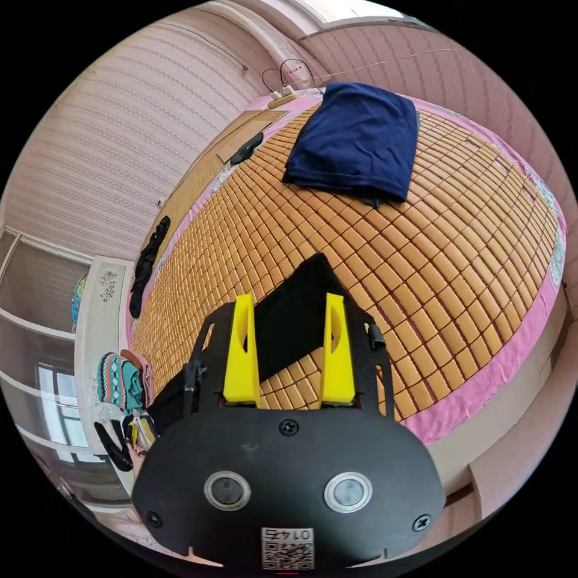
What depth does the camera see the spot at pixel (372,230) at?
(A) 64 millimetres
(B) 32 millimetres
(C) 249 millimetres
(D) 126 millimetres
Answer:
(C) 249 millimetres
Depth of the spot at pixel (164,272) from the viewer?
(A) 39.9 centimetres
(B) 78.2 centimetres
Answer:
(B) 78.2 centimetres
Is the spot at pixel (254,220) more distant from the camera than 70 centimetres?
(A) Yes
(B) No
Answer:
(B) No
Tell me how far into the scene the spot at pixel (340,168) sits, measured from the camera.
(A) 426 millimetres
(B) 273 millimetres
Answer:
(B) 273 millimetres
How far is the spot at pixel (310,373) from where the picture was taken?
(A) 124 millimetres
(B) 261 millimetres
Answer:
(B) 261 millimetres
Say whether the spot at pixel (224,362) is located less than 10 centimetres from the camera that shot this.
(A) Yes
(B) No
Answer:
(A) Yes
